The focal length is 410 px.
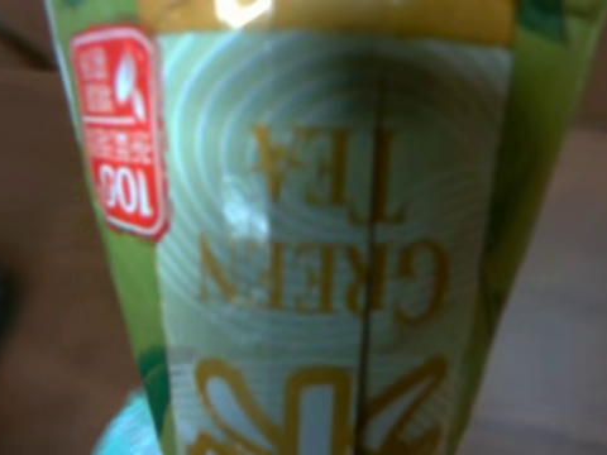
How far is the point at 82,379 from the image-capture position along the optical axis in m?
0.451

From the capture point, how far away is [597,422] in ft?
0.959

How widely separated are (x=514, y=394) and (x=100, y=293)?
1.444 feet

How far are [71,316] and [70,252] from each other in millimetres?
86

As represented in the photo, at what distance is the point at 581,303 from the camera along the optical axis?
32.1cm

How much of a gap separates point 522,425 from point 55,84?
782mm

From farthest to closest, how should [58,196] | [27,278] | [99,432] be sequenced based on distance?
[58,196] → [27,278] → [99,432]

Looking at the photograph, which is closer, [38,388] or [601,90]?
[601,90]

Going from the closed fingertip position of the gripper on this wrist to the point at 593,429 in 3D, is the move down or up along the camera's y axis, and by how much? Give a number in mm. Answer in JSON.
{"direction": "down", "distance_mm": 111}

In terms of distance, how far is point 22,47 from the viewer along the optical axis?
761 mm

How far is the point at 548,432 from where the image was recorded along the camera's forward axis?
30.0 cm

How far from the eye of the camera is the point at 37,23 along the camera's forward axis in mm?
629

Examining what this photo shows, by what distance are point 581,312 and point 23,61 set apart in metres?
0.933

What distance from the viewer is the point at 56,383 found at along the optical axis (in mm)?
461

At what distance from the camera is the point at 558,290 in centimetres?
33.0

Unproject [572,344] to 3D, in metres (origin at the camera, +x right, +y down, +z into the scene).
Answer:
(0.209, 0.091, 0.314)

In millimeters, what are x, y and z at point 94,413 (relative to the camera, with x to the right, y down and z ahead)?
(-220, 196, 431)

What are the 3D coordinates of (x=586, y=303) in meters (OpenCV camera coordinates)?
(0.225, 0.061, 0.320)

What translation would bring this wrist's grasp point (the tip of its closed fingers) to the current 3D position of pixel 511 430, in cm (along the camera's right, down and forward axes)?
(15.7, 12.0, 21.3)

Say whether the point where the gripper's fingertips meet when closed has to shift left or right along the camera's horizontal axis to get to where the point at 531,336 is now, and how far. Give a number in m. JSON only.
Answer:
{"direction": "right", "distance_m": 0.182}

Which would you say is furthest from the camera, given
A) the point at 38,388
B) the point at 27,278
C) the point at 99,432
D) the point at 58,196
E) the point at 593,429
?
the point at 58,196

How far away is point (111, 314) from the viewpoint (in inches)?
18.46

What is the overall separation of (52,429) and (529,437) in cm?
46.5

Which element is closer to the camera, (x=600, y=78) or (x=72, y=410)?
(x=600, y=78)

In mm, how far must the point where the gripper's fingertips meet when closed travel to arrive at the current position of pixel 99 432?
428

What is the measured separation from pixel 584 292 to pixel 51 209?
24.69 inches

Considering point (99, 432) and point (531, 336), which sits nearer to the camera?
point (531, 336)
